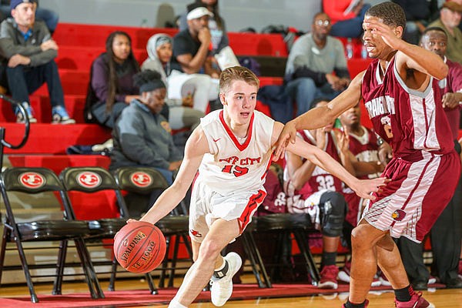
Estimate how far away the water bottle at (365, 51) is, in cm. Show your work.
Endpoints: (361, 45), (365, 58)
Real size: about 19.8 cm
Size in the image = sqrt((365 - 361)^2 + (58 - 45)^2) = 14 px
Focal length: about 1250 px
Depth = focal length * real size / size in the image = 1250 * 19.8 / 14 = 1767.9 cm
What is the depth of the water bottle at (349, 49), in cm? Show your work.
Endpoints: (347, 38), (351, 58)
Real size: about 28.3 cm
Size in the image = sqrt((351 - 347)^2 + (58 - 38)^2) = 20 px
Depth = focal length * real size / size in the image = 1250 * 28.3 / 20 = 1768.8 cm
